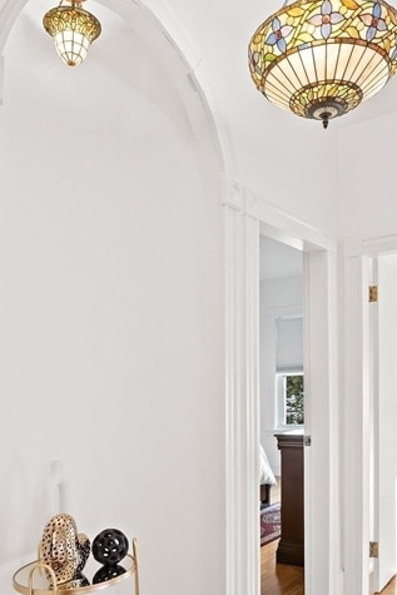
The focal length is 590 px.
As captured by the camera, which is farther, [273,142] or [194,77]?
[273,142]

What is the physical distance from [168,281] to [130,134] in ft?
2.15

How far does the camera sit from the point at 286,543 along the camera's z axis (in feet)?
13.2

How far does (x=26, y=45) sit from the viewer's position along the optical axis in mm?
2347

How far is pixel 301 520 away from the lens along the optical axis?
399 centimetres

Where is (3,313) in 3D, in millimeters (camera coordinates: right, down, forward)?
(-704, 63, 2150)

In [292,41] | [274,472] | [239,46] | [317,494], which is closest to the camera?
[292,41]

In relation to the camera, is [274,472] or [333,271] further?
[274,472]

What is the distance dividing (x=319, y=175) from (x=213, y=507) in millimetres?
2047

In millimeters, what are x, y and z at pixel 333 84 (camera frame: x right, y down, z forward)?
(396, -618, 1744)

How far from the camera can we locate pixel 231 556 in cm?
240

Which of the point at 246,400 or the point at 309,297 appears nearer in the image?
the point at 246,400

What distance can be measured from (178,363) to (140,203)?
719 mm

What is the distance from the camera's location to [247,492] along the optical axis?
2.52 meters

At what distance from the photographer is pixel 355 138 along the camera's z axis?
3.69 m

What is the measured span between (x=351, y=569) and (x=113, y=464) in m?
1.83

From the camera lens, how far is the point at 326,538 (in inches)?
129

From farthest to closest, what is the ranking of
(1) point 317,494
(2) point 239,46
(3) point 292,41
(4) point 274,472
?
(4) point 274,472 → (1) point 317,494 → (2) point 239,46 → (3) point 292,41

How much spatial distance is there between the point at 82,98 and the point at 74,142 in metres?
0.20

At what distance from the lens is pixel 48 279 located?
7.59ft

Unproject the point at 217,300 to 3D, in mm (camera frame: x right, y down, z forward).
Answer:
(81, 14, 2492)

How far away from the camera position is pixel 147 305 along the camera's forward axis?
256 centimetres

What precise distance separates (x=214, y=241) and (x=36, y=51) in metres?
1.01
